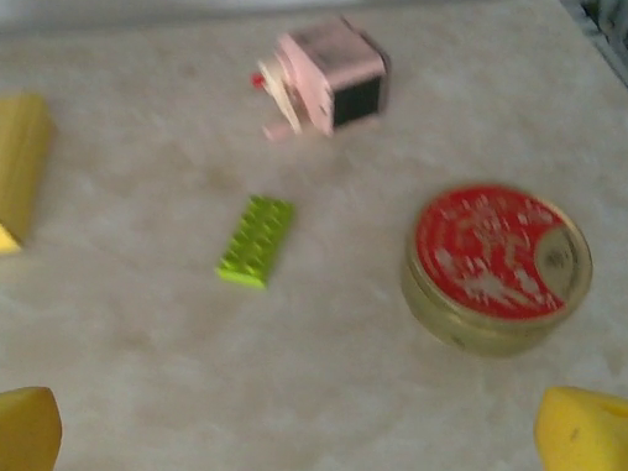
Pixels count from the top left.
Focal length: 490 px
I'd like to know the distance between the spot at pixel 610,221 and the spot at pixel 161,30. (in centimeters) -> 43.0 centimeters.
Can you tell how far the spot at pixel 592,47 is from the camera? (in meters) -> 0.446 meters.
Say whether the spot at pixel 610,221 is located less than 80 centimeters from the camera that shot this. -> Yes.
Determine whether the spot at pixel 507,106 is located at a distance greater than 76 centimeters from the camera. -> No.
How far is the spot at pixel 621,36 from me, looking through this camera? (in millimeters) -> 503 millimeters.
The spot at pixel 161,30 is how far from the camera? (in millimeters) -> 479 millimeters.
